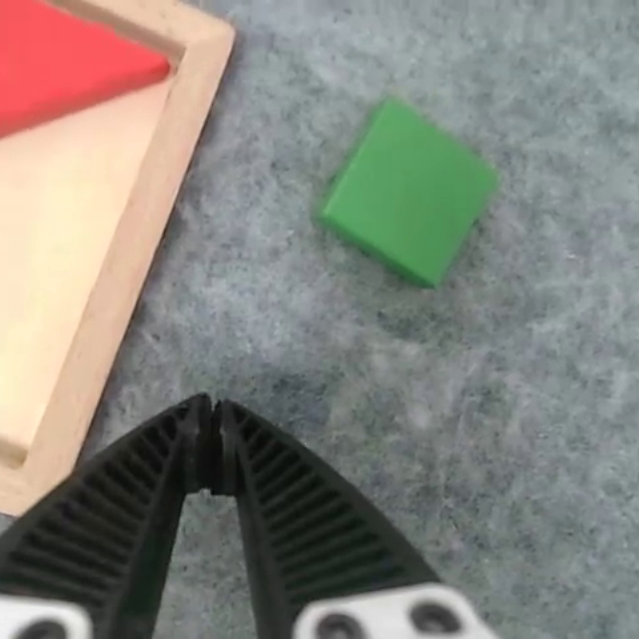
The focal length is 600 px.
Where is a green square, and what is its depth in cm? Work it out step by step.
Pixel: (409, 191)
Opposite edges: (370, 254), (445, 131)
Size in pixels = √((445 - 370)² + (254 - 131)²) = 144 px
Real size ≈ 3.8 cm
Distance from the camera = focal length × real size / size in pixels = 600 × 3.8 / 144 = 15.8 cm
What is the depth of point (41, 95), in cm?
13.5
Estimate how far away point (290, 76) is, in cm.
15.7
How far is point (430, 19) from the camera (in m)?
0.168
